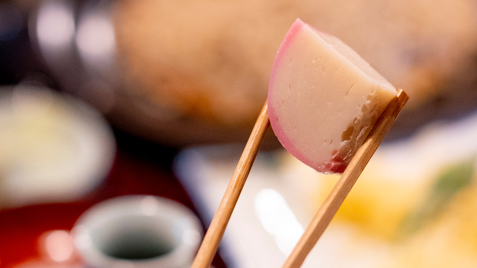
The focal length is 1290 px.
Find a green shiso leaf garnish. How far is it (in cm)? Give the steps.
Position in the image: (438, 195)
Edges: (399, 236), (476, 157)
Span in pixels = √((476 - 399)² + (236 - 157)²) = 110 px
Physical span ≈ 4.3 cm
Distance = focal length × physical span / span in pixels = 1290 × 4.3 / 110 = 50.4 cm
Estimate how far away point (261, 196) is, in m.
0.536
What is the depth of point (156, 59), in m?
0.640
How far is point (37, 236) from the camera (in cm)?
50.5
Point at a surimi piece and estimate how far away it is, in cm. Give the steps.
Position in the image: (323, 98)
Edges: (306, 23), (338, 171)
Span in pixels = √((338 - 306)² + (171 - 23)²) = 151 px
Physical span ≈ 3.8 cm
Distance = focal length × physical span / span in pixels = 1290 × 3.8 / 151 = 32.5 cm
